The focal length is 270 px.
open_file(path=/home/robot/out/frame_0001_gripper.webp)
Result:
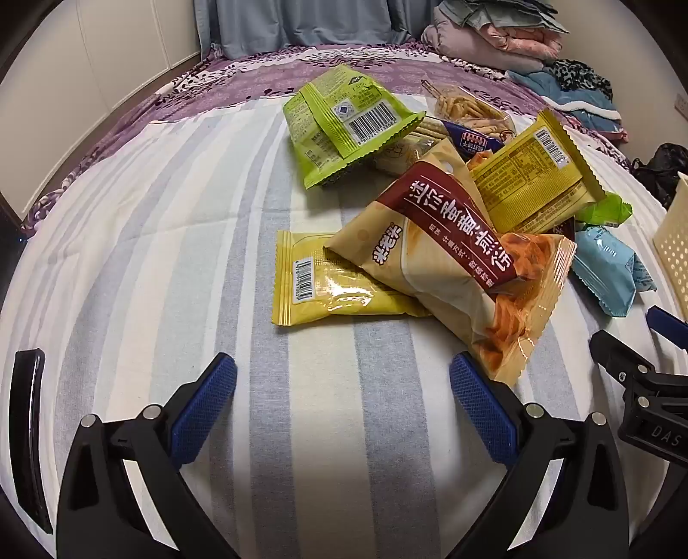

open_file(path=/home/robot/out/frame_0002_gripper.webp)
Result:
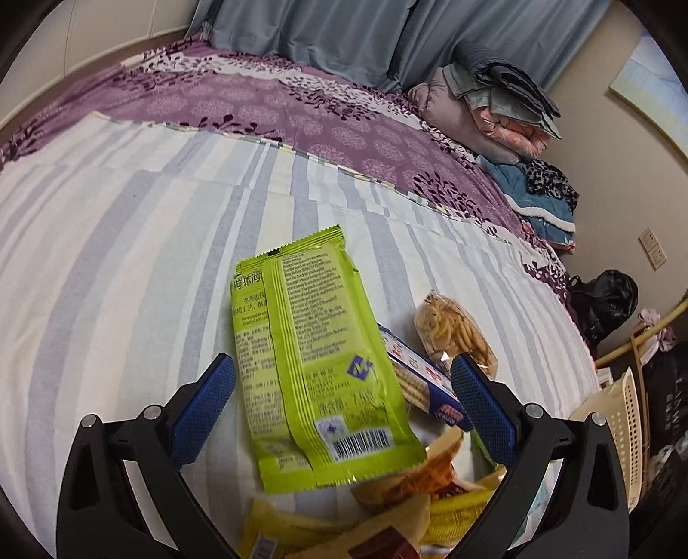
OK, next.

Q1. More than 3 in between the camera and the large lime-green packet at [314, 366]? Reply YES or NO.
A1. YES

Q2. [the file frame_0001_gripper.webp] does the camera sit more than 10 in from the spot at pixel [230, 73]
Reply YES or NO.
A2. YES

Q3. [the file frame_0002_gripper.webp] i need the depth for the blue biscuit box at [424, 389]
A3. approximately 6.0 in

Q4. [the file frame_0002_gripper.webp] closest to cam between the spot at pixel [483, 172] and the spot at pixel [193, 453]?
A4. the spot at pixel [193, 453]

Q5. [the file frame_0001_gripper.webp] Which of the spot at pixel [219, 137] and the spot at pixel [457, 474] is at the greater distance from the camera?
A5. the spot at pixel [219, 137]

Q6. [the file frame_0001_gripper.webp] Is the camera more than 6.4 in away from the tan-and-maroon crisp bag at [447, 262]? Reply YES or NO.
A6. NO

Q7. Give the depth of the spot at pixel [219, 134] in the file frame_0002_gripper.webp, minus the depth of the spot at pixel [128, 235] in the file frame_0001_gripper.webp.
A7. 8.4 in

